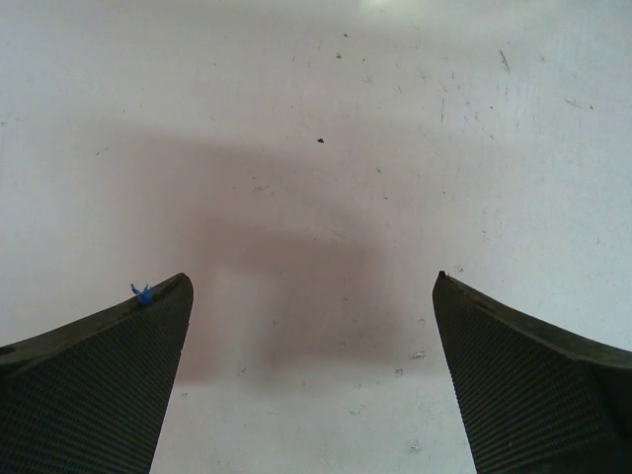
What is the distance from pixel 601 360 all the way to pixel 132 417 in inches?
4.28

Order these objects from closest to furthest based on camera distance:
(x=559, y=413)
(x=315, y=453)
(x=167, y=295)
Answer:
(x=559, y=413), (x=167, y=295), (x=315, y=453)

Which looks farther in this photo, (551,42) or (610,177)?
(551,42)

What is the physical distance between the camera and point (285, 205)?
197 millimetres

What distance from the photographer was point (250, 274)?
185mm

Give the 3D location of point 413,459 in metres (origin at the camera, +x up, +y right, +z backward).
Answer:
(-0.096, 0.042, -0.166)

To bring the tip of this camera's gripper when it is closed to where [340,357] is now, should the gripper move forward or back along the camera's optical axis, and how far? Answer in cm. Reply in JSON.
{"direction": "forward", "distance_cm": 2.7}

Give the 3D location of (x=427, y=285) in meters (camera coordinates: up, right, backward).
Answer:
(-0.024, 0.054, -0.189)

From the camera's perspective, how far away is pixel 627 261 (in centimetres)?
20.0

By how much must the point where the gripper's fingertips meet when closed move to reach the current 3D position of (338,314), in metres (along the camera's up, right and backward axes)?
(-0.019, 0.012, -0.033)

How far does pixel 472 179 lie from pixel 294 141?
98mm

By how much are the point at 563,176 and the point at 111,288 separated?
24.2cm

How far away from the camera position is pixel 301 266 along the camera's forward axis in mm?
188

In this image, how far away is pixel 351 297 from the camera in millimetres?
185

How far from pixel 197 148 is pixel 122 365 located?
133mm

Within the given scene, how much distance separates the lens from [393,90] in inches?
8.76

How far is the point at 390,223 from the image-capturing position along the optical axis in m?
0.198

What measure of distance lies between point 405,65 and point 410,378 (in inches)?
6.86

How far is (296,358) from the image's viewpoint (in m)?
0.175

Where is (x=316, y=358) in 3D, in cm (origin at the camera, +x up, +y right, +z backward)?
(-5.5, 0.0, -17.6)

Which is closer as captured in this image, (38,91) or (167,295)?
(167,295)

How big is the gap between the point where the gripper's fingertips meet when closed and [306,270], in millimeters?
38

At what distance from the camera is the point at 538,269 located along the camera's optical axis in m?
0.196

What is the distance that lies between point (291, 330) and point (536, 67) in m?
0.214

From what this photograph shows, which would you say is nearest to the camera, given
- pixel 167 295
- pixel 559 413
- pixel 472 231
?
pixel 559 413

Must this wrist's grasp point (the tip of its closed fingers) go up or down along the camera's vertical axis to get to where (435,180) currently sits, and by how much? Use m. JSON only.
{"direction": "up", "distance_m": 0.048}

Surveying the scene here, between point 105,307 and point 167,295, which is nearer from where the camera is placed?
point 167,295
